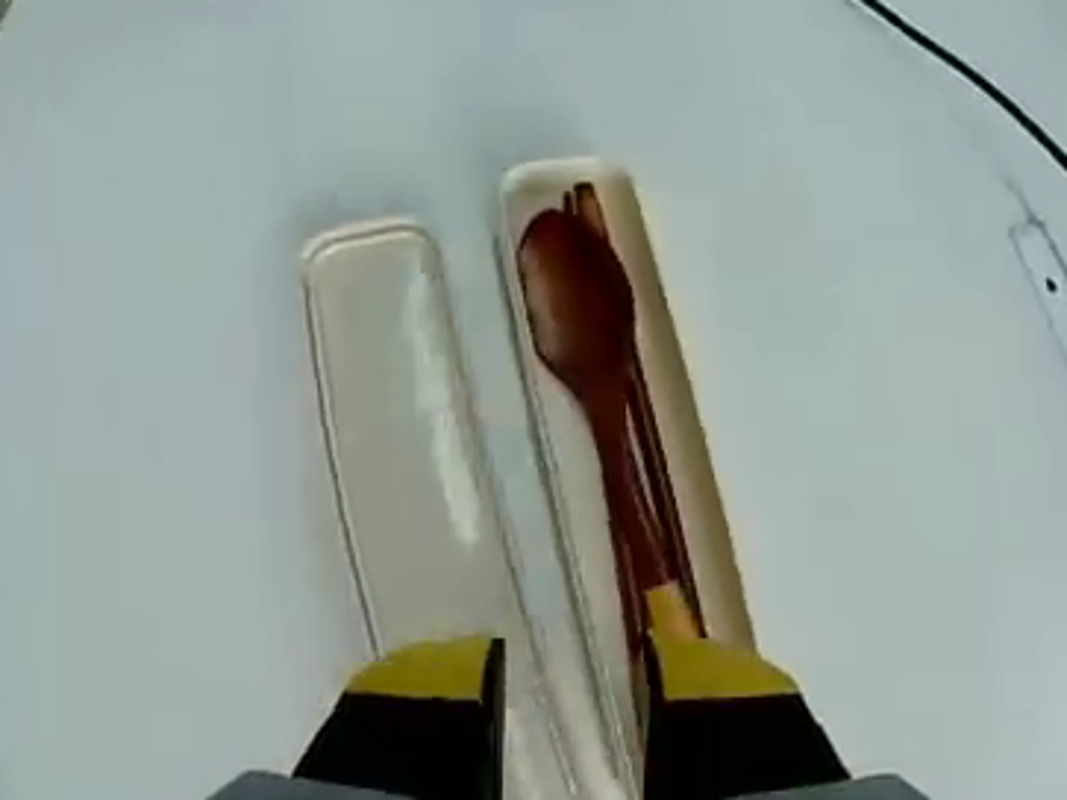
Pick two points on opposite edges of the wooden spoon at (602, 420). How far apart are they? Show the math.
Real size ≈ 12.8 cm
Edge pixels: (562, 213), (635, 585)
Apparent size = √((635 − 562)² + (585 − 213)²) = 379 px
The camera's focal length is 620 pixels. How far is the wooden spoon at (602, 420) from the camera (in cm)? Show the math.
Distance = focal length × real size ÷ apparent size = 620 × 12.8 ÷ 379 = 20.9 cm
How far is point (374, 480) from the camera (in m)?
0.20
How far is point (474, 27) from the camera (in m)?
0.27
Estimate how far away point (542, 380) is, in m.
0.21
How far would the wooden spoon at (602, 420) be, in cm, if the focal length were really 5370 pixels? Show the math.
Distance = focal length × real size ÷ apparent size = 5370 × 12.8 ÷ 379 = 181.4 cm
